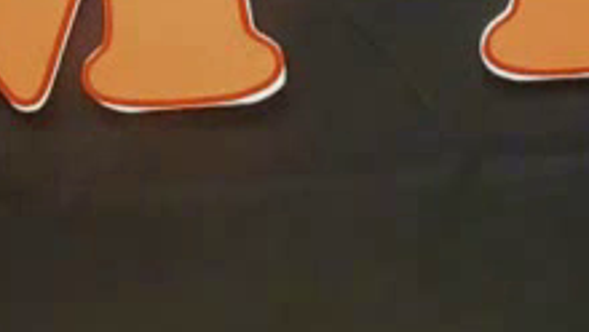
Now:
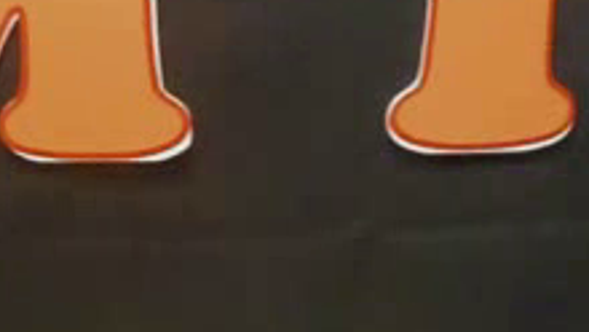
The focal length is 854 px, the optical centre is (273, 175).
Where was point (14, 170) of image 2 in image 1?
[100, 122]
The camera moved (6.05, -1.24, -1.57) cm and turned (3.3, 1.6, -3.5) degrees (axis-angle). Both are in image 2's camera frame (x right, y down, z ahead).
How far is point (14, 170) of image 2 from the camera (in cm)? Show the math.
In image 1: (100, 122)
Lens distortion: too large to triangulate
Depth by eye ≈ 67.5 cm
